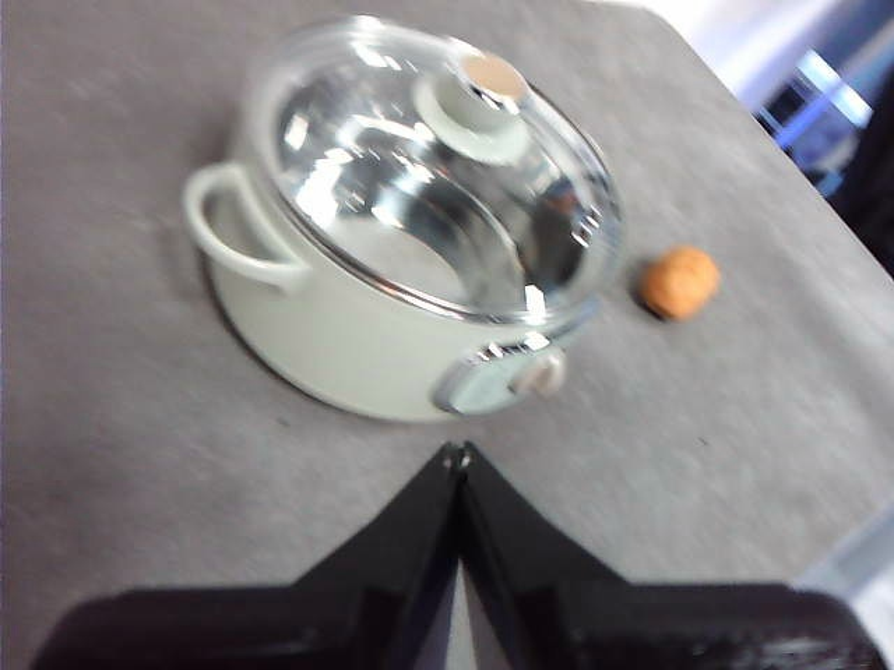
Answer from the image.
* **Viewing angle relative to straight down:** 41 deg
